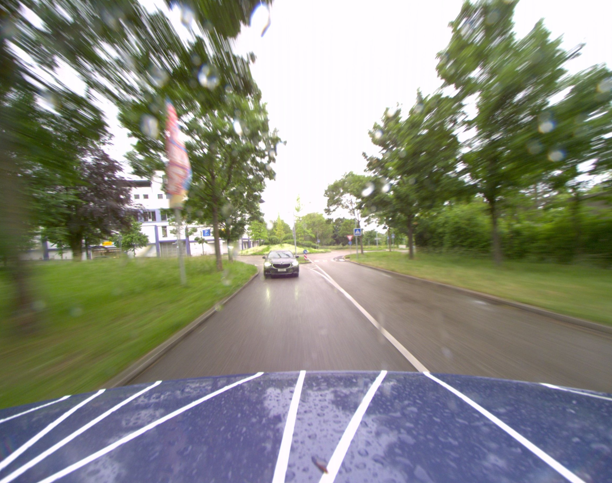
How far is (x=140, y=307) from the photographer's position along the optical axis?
242 inches

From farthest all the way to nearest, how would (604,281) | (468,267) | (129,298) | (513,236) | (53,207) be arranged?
1. (53,207)
2. (513,236)
3. (468,267)
4. (604,281)
5. (129,298)

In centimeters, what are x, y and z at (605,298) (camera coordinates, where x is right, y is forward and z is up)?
(657, 530, -125)

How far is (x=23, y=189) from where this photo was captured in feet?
53.2

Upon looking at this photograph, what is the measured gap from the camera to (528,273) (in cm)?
943

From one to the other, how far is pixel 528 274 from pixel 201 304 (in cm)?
1168

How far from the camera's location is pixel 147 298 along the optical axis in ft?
23.4

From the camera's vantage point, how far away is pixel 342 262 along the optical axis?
25775 millimetres

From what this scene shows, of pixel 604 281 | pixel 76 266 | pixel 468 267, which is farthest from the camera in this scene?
pixel 468 267

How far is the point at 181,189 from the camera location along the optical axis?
782 centimetres

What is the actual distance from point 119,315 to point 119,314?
17cm

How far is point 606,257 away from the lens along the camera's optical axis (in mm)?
12313

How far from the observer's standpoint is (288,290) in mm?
9271

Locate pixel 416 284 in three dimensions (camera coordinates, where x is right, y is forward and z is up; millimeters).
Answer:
(4490, 9792, -1752)

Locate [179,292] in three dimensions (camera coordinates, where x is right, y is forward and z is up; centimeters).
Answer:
(-421, 790, -170)

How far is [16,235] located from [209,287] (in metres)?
6.15

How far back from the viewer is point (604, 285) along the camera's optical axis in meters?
6.46

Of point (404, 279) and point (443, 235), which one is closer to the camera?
point (404, 279)

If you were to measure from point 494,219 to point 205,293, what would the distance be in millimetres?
11819

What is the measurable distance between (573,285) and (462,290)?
2.65 meters

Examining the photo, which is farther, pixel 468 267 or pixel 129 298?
pixel 468 267

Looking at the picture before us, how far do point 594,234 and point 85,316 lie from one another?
877 inches

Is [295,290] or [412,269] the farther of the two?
[412,269]
